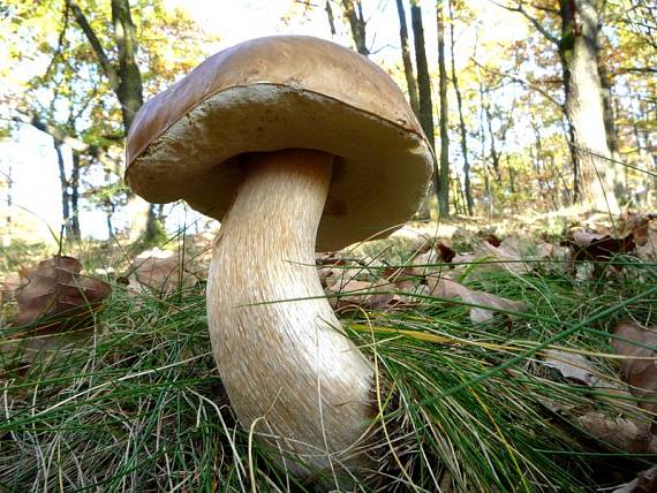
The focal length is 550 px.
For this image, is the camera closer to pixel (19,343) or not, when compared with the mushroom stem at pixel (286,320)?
no
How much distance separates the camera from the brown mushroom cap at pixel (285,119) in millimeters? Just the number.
205
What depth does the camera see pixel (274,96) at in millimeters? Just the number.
192
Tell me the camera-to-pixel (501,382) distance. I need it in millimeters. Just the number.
204
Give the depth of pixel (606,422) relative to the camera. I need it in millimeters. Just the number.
188
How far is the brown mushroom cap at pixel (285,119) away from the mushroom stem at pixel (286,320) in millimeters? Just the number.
77
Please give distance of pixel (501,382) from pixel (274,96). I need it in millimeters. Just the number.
133
